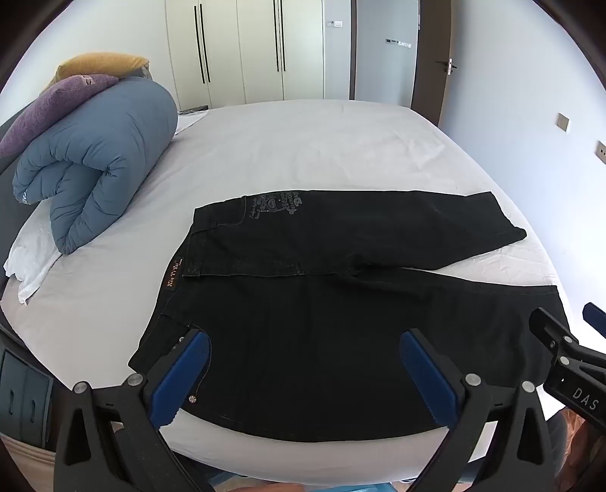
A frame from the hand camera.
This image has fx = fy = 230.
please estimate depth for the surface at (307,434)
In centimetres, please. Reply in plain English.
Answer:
The estimated depth of the surface at (307,434) from the camera is 22.6 cm.
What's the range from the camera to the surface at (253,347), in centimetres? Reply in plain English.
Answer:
The depth of the surface at (253,347) is 29.1 cm.
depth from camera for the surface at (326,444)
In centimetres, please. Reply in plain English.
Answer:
From the lens, the surface at (326,444) is about 22.6 cm away.
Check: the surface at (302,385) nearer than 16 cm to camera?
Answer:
no
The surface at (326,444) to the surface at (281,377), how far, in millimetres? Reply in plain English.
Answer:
The segment joining the surface at (326,444) and the surface at (281,377) has a length of 108 mm.
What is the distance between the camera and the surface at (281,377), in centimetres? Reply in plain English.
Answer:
Looking through the camera, the surface at (281,377) is about 26.3 cm away.
